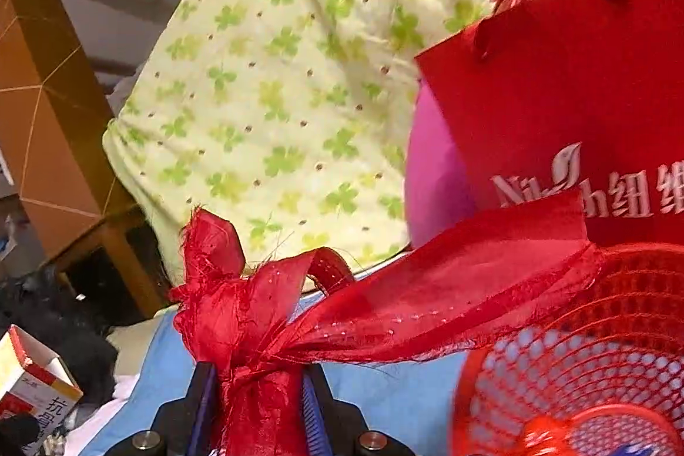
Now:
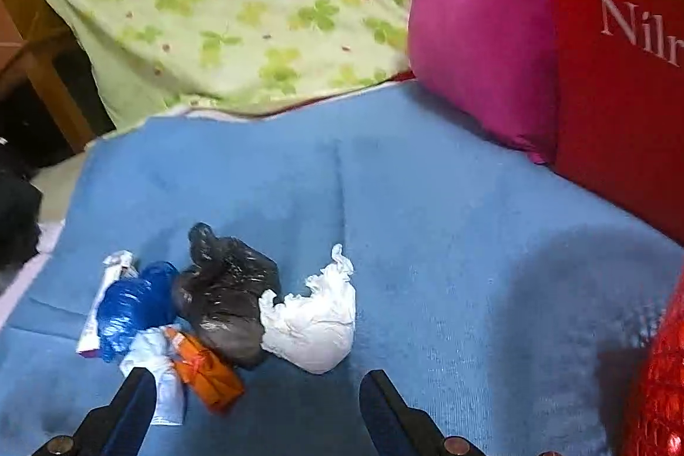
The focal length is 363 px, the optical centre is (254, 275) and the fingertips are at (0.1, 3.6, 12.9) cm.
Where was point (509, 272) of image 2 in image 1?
[443, 407]
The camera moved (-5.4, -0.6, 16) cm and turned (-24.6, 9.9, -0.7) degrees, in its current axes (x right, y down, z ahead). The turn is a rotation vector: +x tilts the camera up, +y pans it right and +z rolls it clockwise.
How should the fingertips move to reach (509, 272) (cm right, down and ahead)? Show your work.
Match in image 1: (443, 407)
Lens distortion: too large to triangulate
Depth by eye ≈ 21.2 cm
Right of the camera ≈ 18.1 cm
Down from the camera ≈ -0.3 cm
From the fingertips = (right, down, depth) - fingertips = (18.1, -0.3, 21.2) - (0.1, 3.6, 12.9) = (18.0, -3.9, 8.3) cm
Between the fingers? no
